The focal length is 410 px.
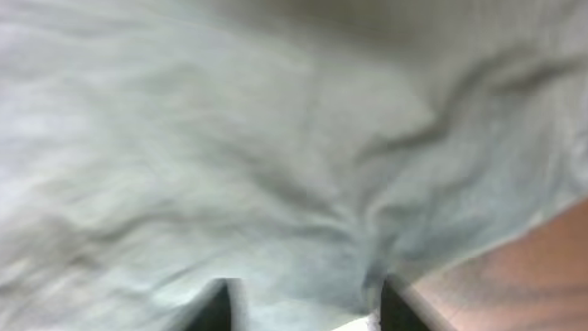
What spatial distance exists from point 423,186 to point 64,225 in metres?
0.183

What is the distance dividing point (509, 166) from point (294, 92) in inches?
4.25

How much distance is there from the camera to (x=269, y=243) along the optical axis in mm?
213

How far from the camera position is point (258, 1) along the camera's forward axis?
185 mm

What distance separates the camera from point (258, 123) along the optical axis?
0.198 meters

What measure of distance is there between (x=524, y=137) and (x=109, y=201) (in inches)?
8.20

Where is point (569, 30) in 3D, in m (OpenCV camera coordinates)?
(0.121, -0.059, 0.175)

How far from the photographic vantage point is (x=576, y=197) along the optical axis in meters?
0.193

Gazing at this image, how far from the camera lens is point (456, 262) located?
20.6cm

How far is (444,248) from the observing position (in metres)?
0.205

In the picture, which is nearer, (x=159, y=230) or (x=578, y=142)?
(x=578, y=142)

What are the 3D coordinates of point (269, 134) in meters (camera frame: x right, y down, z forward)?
(-0.012, -0.015, 0.199)

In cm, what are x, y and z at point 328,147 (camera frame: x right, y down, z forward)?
(1.7, -0.9, 19.8)

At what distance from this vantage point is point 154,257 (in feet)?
0.723

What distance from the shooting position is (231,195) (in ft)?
0.683

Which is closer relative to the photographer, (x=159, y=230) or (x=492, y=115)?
(x=492, y=115)

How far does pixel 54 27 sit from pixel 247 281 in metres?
0.158

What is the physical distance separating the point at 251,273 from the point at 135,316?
0.214 feet

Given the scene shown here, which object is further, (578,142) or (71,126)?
(71,126)

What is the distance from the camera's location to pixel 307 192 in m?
0.204

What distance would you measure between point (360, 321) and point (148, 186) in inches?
5.20
